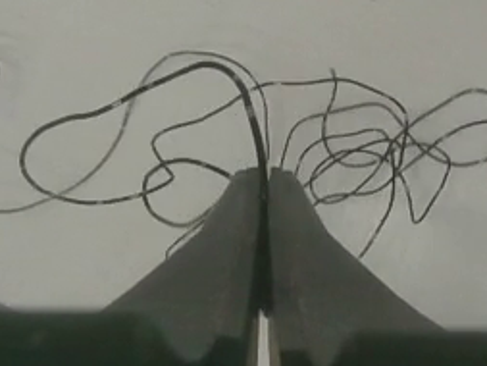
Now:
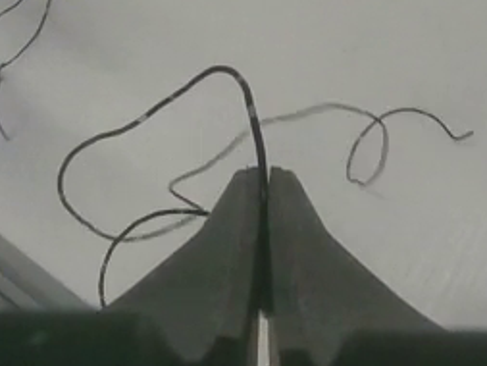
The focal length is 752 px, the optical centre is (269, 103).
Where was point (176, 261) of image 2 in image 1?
on the gripper
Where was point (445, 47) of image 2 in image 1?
out of view
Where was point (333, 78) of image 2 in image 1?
[211, 35]
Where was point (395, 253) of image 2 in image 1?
hidden
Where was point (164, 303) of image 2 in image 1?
on the gripper
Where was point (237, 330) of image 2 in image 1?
on the gripper
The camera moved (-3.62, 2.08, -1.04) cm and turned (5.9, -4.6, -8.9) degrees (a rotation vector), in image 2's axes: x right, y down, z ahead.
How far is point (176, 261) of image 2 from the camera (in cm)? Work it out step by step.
Match in image 1: it moves with the camera, so can't triangulate
Depth by eye ≈ 9.7 cm
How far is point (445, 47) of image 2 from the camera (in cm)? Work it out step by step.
Match in image 1: out of view, so can't triangulate
Depth by eye ≈ 46.7 cm
